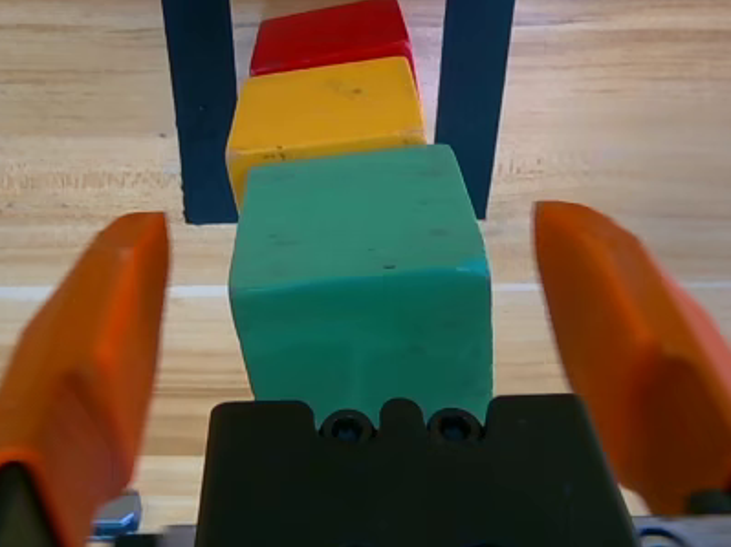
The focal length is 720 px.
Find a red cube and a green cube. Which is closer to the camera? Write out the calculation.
Red cube: pixel (356, 32), depth ≈ 19.0 cm
Green cube: pixel (360, 284), depth ≈ 10.8 cm
Depths: 10.8 < 19.0
Answer: green cube
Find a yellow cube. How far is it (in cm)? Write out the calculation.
Location: (343, 107)
Endpoints: (227, 148), (414, 84)
Apparent span = √((414 − 227)² + (148 − 84)²) = 198 px
True span ≈ 4.4 cm
Depth = focal length × true span ÷ apparent span = 720 × 4.4 ÷ 198 = 16.0 cm
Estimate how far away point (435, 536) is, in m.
0.066
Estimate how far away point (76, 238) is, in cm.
25.0
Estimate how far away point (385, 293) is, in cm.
10.9
